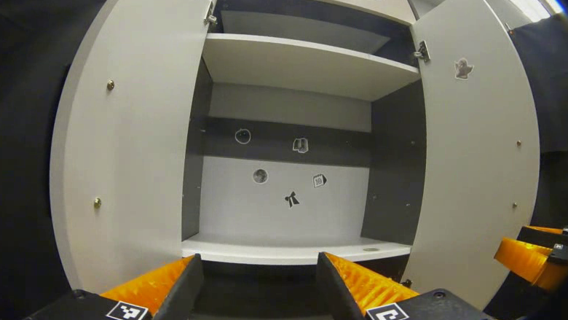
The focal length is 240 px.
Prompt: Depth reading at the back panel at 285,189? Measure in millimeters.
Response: 661 mm

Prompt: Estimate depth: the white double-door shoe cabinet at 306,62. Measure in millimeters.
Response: 464 mm

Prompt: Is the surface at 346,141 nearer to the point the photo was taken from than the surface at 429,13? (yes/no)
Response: no

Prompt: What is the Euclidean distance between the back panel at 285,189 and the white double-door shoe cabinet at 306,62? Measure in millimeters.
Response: 393 mm

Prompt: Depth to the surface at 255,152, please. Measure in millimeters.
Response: 644 mm

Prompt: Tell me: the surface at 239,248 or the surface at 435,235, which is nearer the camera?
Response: the surface at 435,235

